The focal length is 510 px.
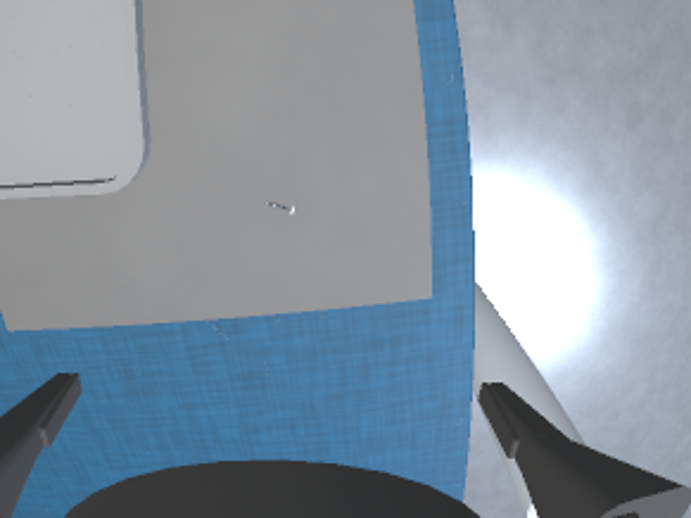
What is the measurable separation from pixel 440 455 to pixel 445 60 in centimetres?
32.1

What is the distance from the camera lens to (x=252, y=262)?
343 millimetres

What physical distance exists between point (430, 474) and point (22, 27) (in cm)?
48.8

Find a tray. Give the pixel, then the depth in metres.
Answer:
(41,39), 0.270 metres

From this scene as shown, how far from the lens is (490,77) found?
91.2 centimetres

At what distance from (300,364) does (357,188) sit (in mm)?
140

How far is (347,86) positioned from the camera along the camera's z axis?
30.4 centimetres

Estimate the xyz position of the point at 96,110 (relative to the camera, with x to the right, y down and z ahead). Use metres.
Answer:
(-0.161, -0.098, 0.292)

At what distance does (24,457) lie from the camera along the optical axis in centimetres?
8.8

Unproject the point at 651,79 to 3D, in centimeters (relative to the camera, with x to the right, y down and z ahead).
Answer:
(68.6, -37.8, 93.0)

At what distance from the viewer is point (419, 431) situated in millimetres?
409

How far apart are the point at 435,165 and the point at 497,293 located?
2.678 ft

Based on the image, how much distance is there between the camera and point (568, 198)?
1.01 meters

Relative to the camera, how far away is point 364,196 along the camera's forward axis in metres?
0.33

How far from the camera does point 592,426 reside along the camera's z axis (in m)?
1.27
